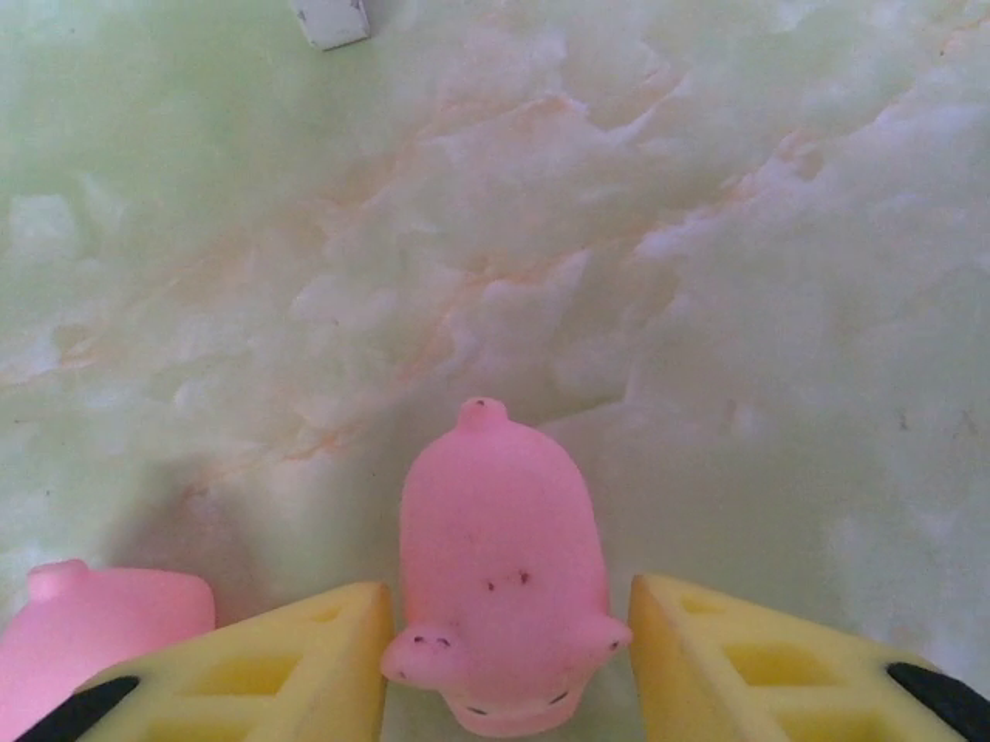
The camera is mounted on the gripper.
need width of the pink plastic pig at (511, 633)
Use centimetres. Just the number. 3.7
Give me the range from the camera to the pink plastic pig at (511, 633). Use centimetres. Just the number. 7.9
